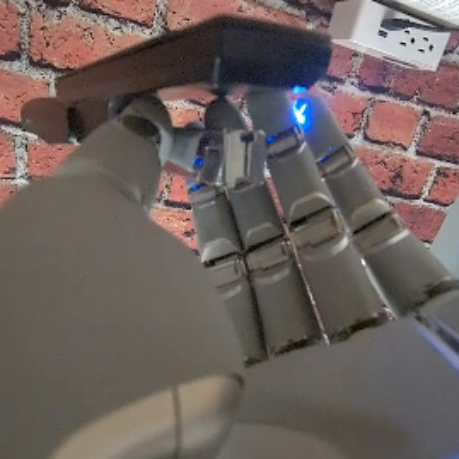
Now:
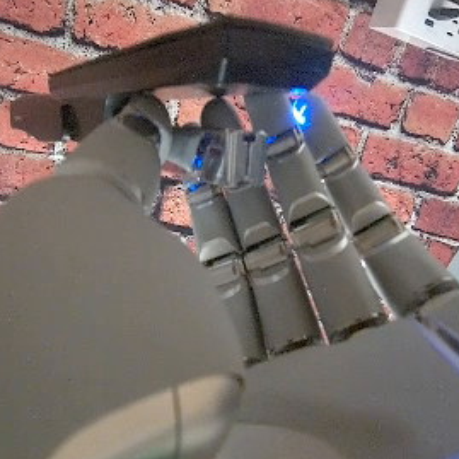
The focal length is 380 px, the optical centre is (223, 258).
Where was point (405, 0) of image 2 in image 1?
[358, 13]
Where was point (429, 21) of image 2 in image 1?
[382, 32]
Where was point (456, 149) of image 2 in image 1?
[418, 153]
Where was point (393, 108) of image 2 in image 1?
[355, 116]
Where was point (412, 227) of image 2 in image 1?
hidden
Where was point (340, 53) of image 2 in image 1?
hidden
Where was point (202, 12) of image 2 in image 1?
[161, 31]
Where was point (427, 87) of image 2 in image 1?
[386, 95]
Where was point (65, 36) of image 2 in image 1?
[21, 59]
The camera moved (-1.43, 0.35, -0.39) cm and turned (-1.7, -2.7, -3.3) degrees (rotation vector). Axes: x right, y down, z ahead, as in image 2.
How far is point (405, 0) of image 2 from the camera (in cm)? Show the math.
Match in image 1: (358, 13)
Lens distortion: small, but non-square pixels can throw off triangulation
Depth ≈ 44.2 cm
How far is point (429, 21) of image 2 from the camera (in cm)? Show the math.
Match in image 1: (382, 32)
Lens distortion: small, but non-square pixels can throw off triangulation
Depth ≈ 45.1 cm
